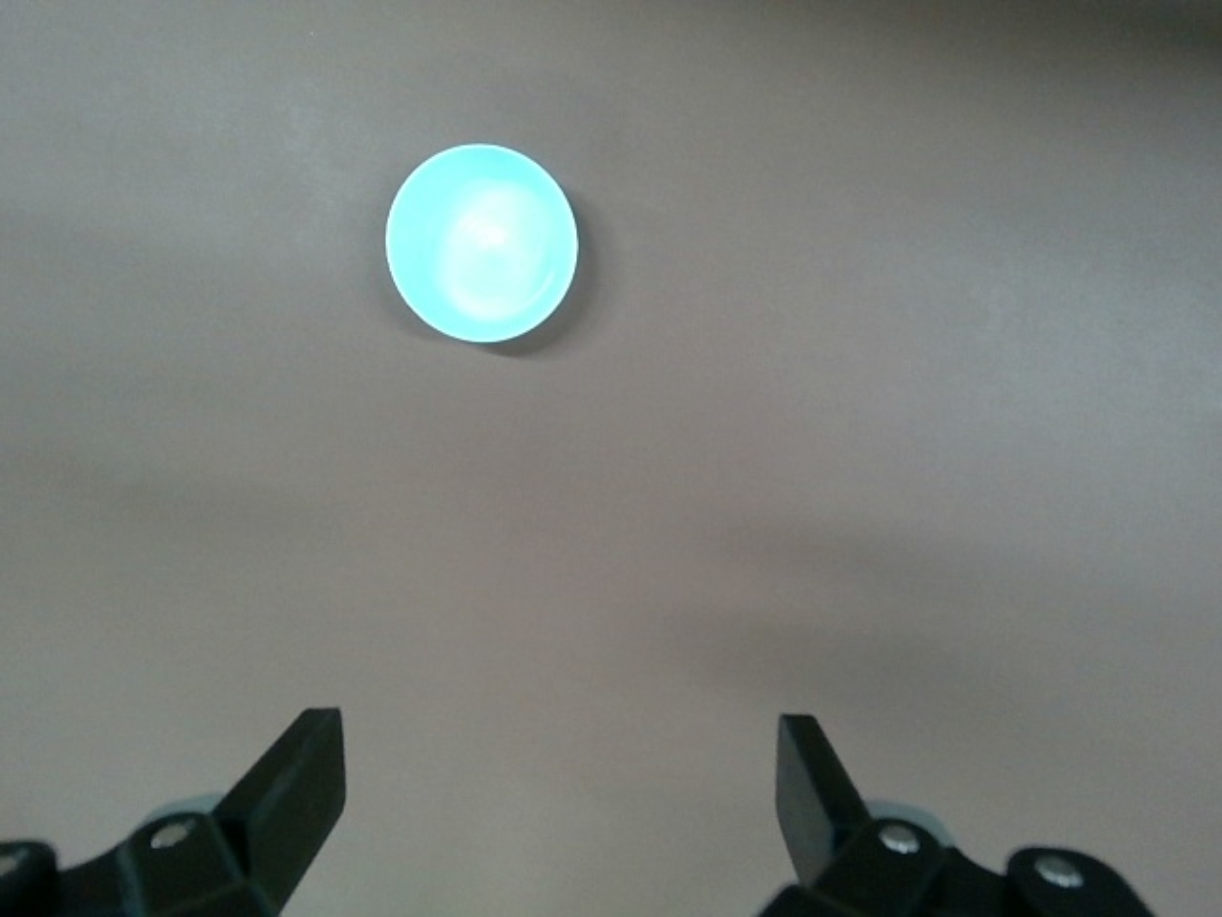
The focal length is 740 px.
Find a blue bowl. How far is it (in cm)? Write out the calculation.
Pixel: (482, 228)
Edge pixels: (482, 146), (482, 341)
Span in the image = 341 - 146 = 195 px
True span: about 12.1 cm
Distance from the camera = focal length * true span / span in the image = 740 * 12.1 / 195 = 45.9 cm
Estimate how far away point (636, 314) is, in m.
0.509
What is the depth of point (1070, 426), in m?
0.522
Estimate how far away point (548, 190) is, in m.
0.468
